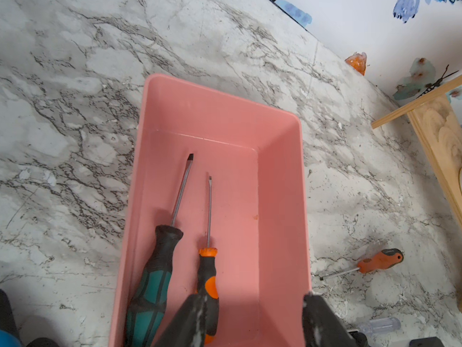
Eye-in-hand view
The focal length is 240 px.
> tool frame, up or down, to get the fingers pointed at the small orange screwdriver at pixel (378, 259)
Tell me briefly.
Move down.
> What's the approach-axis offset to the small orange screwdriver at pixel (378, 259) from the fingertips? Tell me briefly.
20.2 cm forward.
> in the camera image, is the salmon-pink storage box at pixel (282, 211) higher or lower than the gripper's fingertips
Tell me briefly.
The salmon-pink storage box at pixel (282, 211) is higher in the camera image.
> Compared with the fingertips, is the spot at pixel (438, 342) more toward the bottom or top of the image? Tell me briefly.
The spot at pixel (438, 342) is closer to the bottom edge than the fingertips.
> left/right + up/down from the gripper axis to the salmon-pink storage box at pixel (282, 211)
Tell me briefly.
Move 3.1 cm right and 6.6 cm down.
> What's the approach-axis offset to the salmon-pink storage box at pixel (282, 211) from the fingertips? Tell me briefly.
15.0 cm forward.
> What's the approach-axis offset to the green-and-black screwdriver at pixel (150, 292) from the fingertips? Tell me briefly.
7.5 cm forward.
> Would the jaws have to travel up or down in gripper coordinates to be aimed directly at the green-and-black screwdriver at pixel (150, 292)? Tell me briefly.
Move down.
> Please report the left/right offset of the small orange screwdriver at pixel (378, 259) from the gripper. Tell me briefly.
Estimate: 18.8 cm right.
